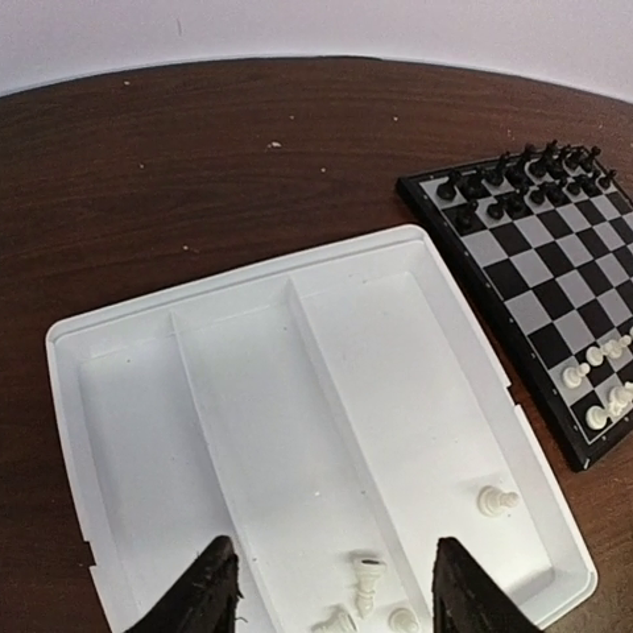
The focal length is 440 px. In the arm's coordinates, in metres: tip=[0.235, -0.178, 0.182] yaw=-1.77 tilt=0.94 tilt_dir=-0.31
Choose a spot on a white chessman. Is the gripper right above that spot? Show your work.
White chessman: pixel (492, 501)
Going straight down, the gripper lands at: (293, 554)
Error right in the image ≈ 0.129 m
Error up in the image ≈ 0.030 m
Image right, in the arm's axes = (cos(yaw), sin(yaw)) = (cos(-1.77), sin(-1.77)) = (-0.198, -0.980)
Image up, in the arm's axes = (-sin(yaw), cos(yaw)) = (0.980, -0.198)
Move = error right · image right + error up · image up = 0.129 · (-0.198, -0.980) + 0.030 · (0.980, -0.198) = (0.004, -0.132) m
Target = tip + move = (0.235, -0.178) + (0.004, -0.132) = (0.239, -0.310) m
Distance to move = √(0.004² + (-0.132)²) = 0.132 m
Lined up (within 0.02 m)? 0.132 ≥ 0.02, so no
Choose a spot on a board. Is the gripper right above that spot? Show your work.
Board: pixel (562, 273)
Going straight down, the gripper lands at: (293, 554)
Error right in the image ≈ 0.220 m
Error up in the image ≈ 0.213 m
Image right, in the arm's axes = (cos(yaw), sin(yaw)) = (cos(-1.77), sin(-1.77)) = (-0.198, -0.980)
Image up, in the arm's axes = (-sin(yaw), cos(yaw)) = (0.980, -0.198)
Move = error right · image right + error up · image up = 0.220 · (-0.198, -0.980) + 0.213 · (0.980, -0.198) = (0.165, -0.258) m
Target = tip + move = (0.235, -0.178) + (0.165, -0.258) = (0.400, -0.436) m
Distance to move = √(0.165² + (-0.258)²) = 0.306 m
Lined up (within 0.02 m)? 0.306 ≥ 0.02, so no
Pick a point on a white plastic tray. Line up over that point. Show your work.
White plastic tray: pixel (307, 405)
Going straight down, the gripper lands at: (293, 554)
Error right in the image ≈ 0.006 m
Error up in the image ≈ 0.095 m
Image right, in the arm's axes = (cos(yaw), sin(yaw)) = (cos(-1.77), sin(-1.77)) = (-0.198, -0.980)
Image up, in the arm's axes = (-sin(yaw), cos(yaw)) = (0.980, -0.198)
Move = error right · image right + error up · image up = 0.006 · (-0.198, -0.980) + 0.095 · (0.980, -0.198) = (0.092, -0.025) m
Target = tip + move = (0.235, -0.178) + (0.092, -0.025) = (0.327, -0.203) m
Distance to move = √(0.092² + (-0.025)²) = 0.095 m
Lined up already (within 0.02 m)? 0.095 ≥ 0.02, so no
